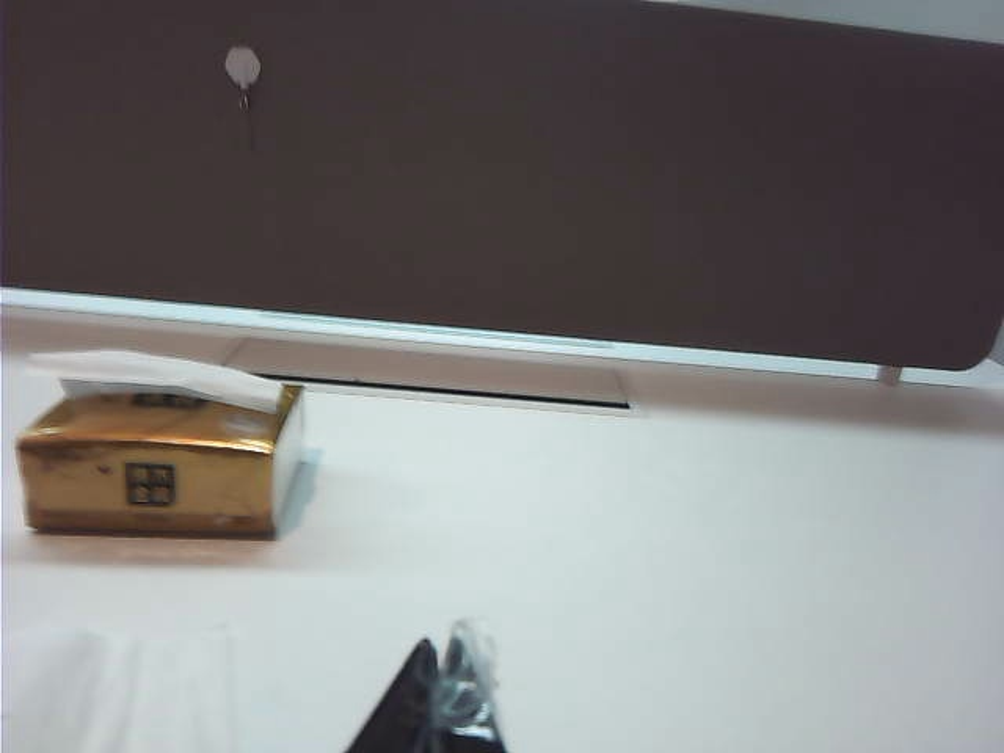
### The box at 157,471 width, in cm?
Roughly 8 cm.

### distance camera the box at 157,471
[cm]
Roughly 40 cm.

